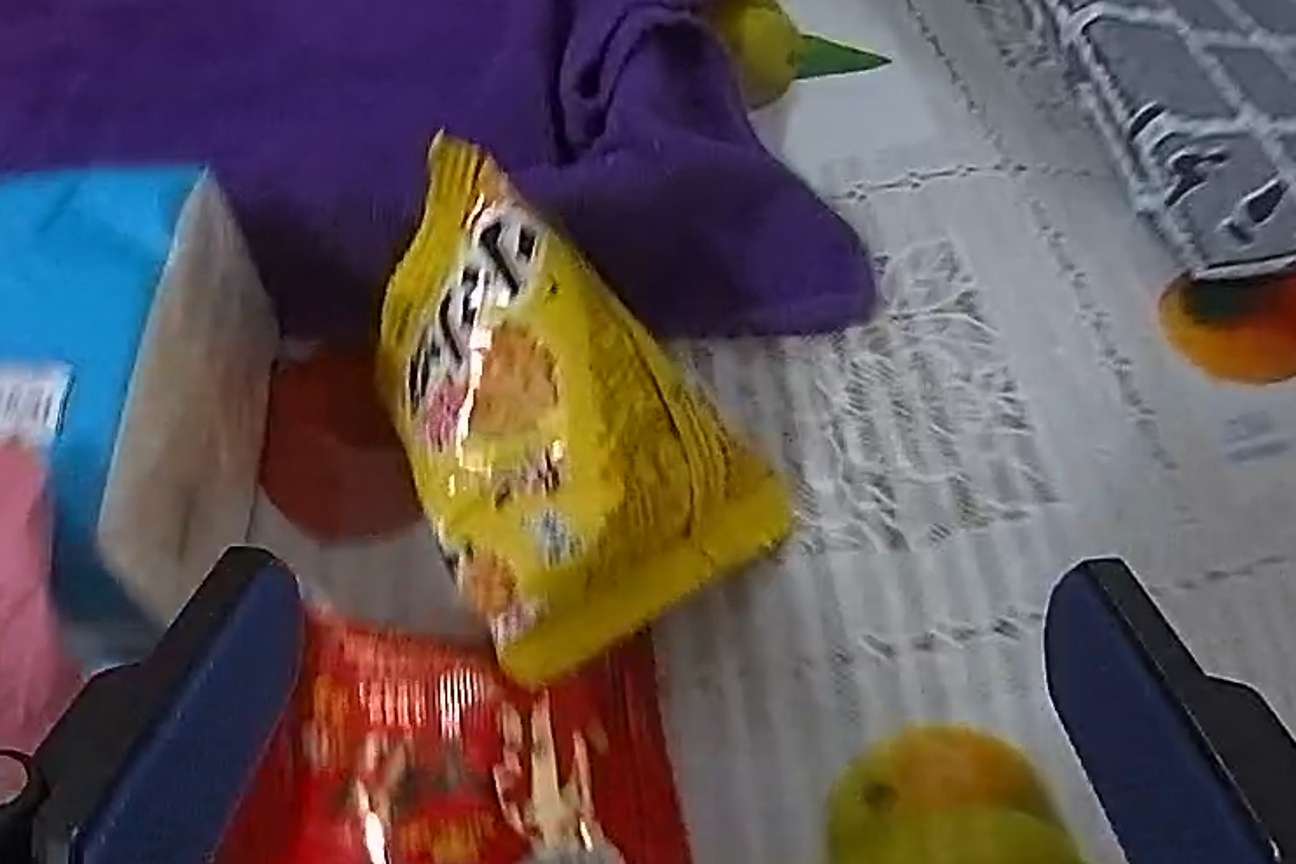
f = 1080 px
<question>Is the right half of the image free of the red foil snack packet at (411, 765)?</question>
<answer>yes</answer>
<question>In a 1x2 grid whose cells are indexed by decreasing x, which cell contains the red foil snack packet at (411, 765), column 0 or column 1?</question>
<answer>column 1</answer>
